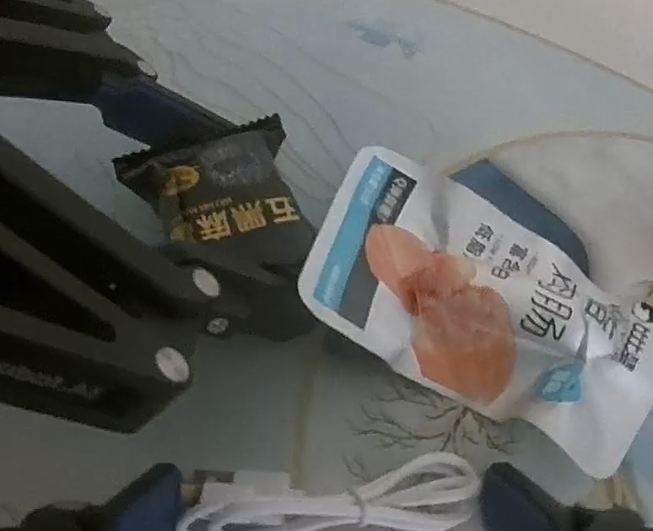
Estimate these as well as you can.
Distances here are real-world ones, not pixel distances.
Straight-line distance, pixel (38,220) to pixel (143,455): 8.2 centimetres.
Pixel (143,455) is at a depth of 16.4 centimetres.
Pixel (333,109) lies at roughly 23.2 centimetres from the camera.
Pixel (431,285) appears at a camera distance of 16.5 centimetres.
